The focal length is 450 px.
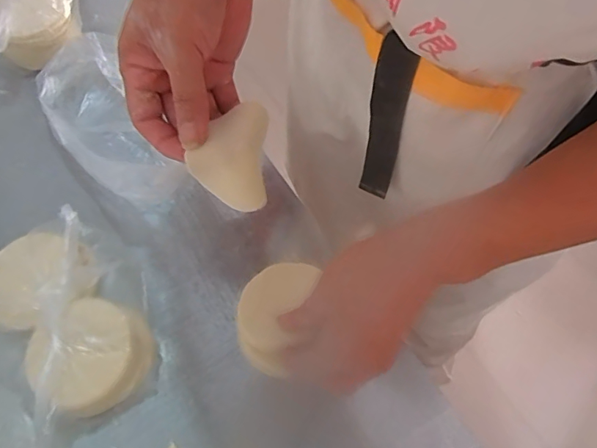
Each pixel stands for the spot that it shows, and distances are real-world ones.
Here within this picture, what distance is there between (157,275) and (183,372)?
0.101 m

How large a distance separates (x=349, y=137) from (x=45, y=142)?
1.177 feet

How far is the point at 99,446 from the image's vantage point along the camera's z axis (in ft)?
1.246

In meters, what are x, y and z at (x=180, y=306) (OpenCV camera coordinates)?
(-0.116, 0.080, 0.436)

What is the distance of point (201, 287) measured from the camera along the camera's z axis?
17.54 inches

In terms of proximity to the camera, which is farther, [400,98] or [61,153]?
[61,153]

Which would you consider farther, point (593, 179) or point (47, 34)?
point (47, 34)

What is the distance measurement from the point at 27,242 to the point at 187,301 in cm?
15.4

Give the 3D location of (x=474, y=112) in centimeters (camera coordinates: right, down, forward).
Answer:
(13.7, -8.7, 34.8)

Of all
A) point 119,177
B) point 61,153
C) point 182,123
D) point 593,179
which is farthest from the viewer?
point 61,153

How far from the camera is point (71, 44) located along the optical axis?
0.524m

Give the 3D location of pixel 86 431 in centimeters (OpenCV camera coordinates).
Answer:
(-18.2, 17.8, 38.4)

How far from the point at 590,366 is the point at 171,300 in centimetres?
131.3

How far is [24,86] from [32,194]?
155 mm

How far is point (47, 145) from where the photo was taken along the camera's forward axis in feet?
1.694

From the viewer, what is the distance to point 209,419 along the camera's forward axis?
39.0cm

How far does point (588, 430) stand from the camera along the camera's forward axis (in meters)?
1.190

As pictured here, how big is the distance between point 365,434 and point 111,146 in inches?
15.93

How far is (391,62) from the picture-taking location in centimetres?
34.5

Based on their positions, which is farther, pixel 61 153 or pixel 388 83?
pixel 61 153

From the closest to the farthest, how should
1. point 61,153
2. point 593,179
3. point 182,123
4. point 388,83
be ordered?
point 593,179 → point 182,123 → point 388,83 → point 61,153

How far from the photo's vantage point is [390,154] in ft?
1.381

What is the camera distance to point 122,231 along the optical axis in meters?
0.473
